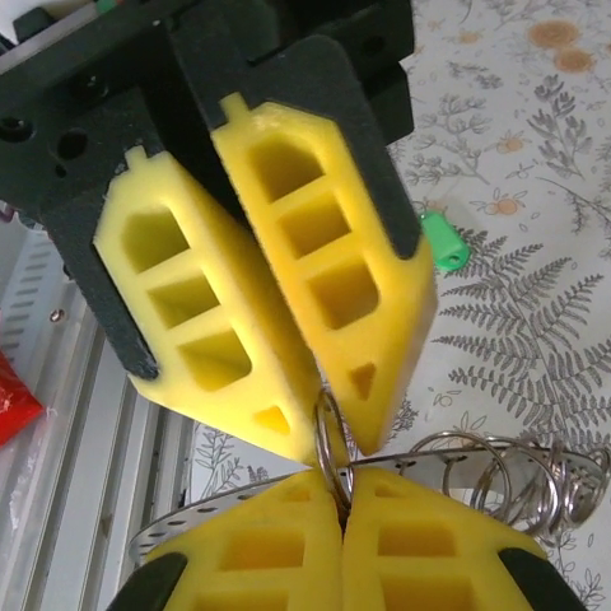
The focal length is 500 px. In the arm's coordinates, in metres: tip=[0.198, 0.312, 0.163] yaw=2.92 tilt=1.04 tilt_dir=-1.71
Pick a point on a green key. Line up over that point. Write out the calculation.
Green key: pixel (451, 251)
Where the gripper would land: (387, 576)
Error right in the image ≈ 0.052 m
Error up in the image ≈ 0.171 m
Image right, in the arm's axes = (cos(yaw), sin(yaw)) = (cos(2.92), sin(2.92)) = (-0.976, 0.220)
Image up, in the arm's axes = (-sin(yaw), cos(yaw)) = (-0.220, -0.976)
Move = error right × image right + error up × image up = 0.052 × (-0.976, 0.220) + 0.171 × (-0.220, -0.976) = (-0.088, -0.155) m
New position = tip + move = (0.198, 0.312) + (-0.088, -0.155) = (0.110, 0.157) m
Distance to move = √((-0.088)² + (-0.155)²) = 0.178 m
Lined up before the move (within 0.02 m)? 0.178 ≥ 0.02, so no
